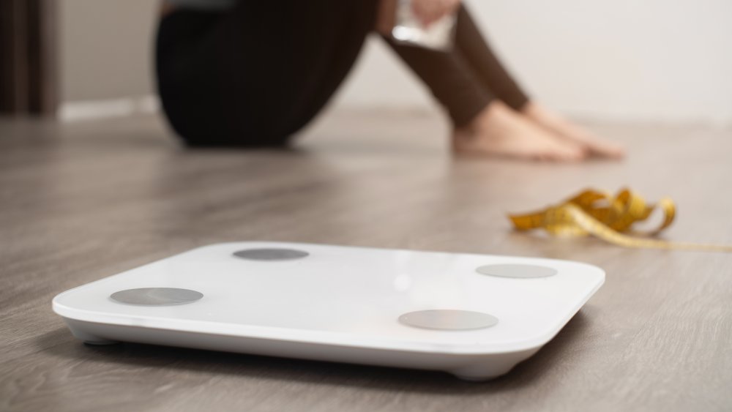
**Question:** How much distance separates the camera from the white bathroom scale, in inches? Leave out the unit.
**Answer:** 35.5

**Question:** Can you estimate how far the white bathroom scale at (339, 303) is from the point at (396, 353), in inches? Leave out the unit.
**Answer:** 2.4

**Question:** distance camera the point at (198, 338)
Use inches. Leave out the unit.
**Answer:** 34.5

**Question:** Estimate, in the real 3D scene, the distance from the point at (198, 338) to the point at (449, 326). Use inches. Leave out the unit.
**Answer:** 5.7

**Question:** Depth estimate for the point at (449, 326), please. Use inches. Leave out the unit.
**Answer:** 34.1

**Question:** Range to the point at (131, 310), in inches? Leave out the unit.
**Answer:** 34.9

